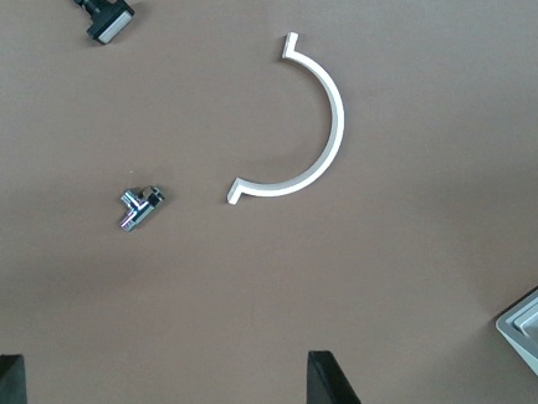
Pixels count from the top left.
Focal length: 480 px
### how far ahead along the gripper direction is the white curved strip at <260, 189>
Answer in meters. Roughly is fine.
approx. 0.38 m

